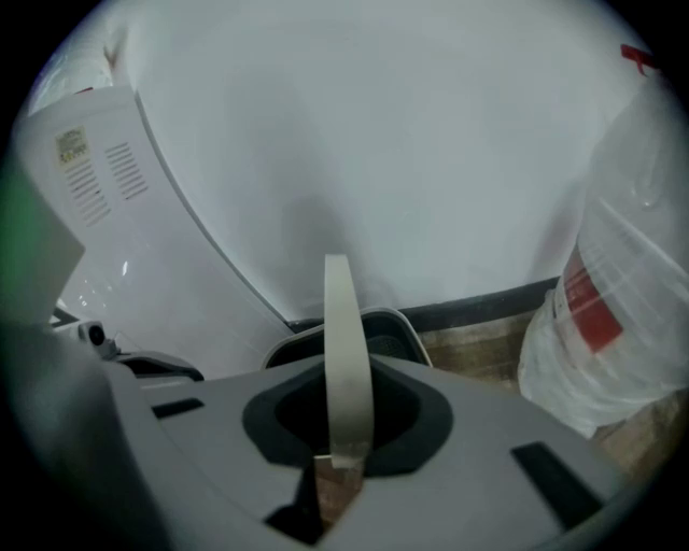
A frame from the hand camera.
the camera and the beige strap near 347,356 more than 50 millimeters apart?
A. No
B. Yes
B. Yes
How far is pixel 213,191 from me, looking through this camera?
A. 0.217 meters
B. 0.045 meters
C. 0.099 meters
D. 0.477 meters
A. 0.217 meters
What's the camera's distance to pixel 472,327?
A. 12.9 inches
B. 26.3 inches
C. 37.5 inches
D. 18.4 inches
A. 12.9 inches
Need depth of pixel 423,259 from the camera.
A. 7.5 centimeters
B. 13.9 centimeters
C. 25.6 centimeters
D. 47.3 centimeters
C. 25.6 centimeters
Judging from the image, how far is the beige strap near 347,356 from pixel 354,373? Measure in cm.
1.0 centimeters.
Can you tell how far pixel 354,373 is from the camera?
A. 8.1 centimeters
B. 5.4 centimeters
A. 8.1 centimeters
